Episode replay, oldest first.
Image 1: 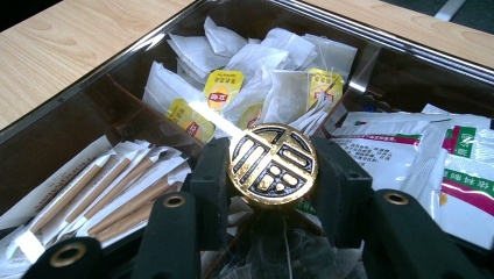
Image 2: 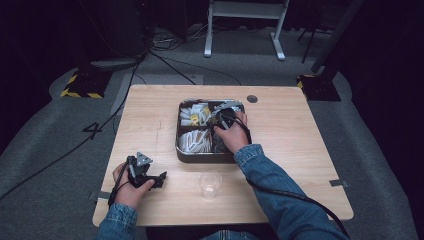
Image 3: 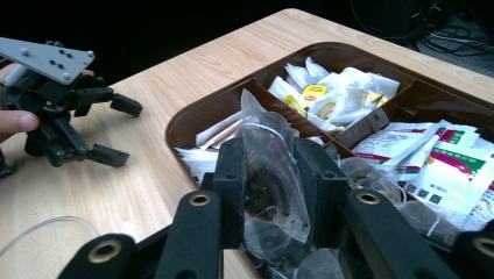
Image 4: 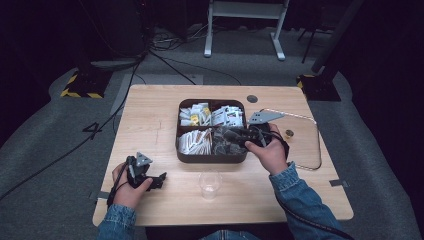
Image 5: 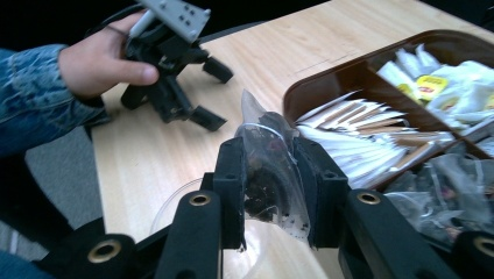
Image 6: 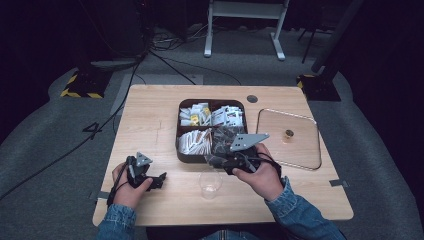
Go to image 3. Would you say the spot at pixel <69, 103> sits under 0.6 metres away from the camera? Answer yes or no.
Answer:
yes
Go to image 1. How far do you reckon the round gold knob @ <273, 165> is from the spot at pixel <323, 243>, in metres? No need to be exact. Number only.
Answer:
0.04
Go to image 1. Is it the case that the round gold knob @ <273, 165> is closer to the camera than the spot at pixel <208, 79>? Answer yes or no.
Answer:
yes
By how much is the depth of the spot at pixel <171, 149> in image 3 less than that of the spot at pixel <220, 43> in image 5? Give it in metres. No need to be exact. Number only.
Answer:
0.20
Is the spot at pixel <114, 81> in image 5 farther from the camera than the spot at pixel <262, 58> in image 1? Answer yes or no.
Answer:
yes
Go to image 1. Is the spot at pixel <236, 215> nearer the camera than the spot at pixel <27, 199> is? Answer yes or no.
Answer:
yes
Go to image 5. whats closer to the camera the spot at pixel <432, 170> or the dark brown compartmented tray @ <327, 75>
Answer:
spot at pixel <432, 170>
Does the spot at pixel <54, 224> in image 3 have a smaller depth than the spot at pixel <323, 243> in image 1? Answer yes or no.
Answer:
no
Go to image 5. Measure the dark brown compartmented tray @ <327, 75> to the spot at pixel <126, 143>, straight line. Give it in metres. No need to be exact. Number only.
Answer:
0.25
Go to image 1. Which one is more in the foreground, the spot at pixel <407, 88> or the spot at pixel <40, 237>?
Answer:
spot at pixel <40, 237>
